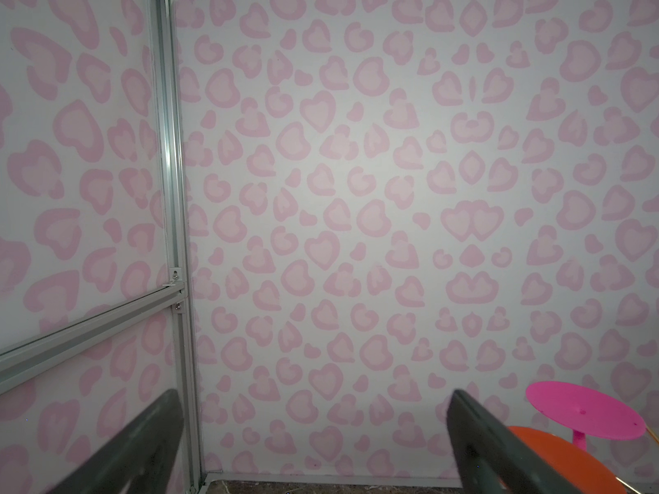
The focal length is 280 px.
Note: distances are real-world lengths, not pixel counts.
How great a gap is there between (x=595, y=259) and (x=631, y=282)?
0.254 feet

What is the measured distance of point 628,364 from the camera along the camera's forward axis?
1.937 feet

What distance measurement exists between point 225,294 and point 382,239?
13.77 inches

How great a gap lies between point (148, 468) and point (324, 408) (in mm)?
589

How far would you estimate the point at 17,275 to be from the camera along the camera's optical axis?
0.279 meters

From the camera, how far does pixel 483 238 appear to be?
58.1cm

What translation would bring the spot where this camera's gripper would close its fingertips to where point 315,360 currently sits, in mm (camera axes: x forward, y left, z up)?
(500, 25, -178)

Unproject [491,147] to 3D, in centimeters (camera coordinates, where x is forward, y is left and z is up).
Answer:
(57.0, -31.9, 18.4)

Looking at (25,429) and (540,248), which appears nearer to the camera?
(25,429)

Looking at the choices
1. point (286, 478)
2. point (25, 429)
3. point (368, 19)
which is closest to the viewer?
point (25, 429)

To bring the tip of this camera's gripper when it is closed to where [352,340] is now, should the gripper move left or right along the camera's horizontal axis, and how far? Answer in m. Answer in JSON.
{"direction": "right", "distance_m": 0.054}

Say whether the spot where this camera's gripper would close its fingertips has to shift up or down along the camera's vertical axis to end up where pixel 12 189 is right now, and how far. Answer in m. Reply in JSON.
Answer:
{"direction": "up", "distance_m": 0.109}

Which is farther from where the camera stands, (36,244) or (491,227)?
(491,227)

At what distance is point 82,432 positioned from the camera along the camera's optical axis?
1.152 ft

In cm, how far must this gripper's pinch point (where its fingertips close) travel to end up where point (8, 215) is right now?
39.0

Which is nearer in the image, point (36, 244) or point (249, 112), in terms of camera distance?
point (36, 244)

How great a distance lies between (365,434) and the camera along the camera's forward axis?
1.979 ft

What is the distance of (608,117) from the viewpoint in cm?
56.3

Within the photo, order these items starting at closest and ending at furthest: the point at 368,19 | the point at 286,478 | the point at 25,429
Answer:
the point at 25,429, the point at 368,19, the point at 286,478

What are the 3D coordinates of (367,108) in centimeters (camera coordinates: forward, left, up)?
(56.4, -7.4, 26.1)

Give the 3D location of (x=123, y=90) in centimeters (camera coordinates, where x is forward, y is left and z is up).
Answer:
(43.9, 34.4, 24.5)

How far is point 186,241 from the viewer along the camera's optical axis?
557mm

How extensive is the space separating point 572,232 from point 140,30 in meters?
0.896

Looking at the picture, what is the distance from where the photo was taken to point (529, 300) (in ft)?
1.922

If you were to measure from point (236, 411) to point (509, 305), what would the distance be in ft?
2.023

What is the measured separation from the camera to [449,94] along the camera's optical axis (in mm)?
563

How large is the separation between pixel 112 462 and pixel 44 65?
46.6 centimetres
